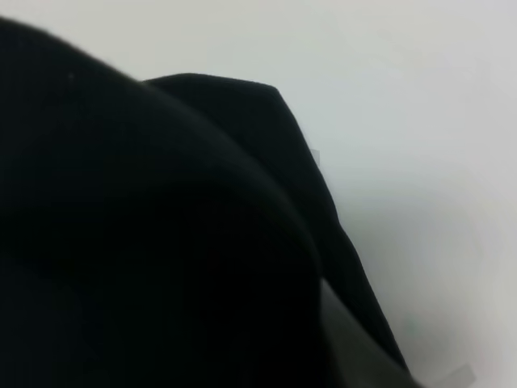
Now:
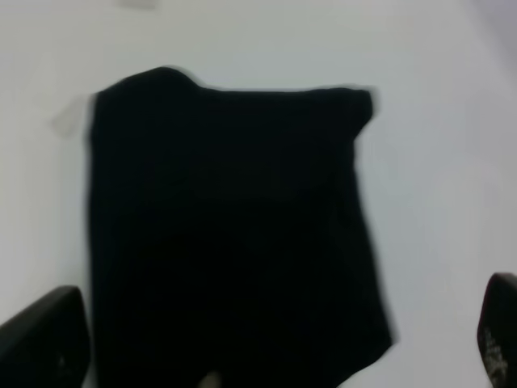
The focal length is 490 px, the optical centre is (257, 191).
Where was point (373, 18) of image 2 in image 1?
out of view
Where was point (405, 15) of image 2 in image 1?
out of view
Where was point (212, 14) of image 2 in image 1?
out of view
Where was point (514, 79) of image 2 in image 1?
out of view
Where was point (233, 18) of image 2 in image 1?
out of view
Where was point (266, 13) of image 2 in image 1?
out of view
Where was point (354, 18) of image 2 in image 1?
out of view
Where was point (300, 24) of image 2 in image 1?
out of view
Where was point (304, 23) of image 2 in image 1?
out of view
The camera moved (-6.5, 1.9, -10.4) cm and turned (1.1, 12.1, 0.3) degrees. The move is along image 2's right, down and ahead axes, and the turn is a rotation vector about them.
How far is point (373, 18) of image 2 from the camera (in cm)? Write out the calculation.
Same point in image 1: out of view, so can't triangulate
Estimated depth ≈ 43.8 cm
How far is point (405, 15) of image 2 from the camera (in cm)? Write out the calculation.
Same point in image 1: out of view, so can't triangulate
Estimated depth ≈ 45.8 cm
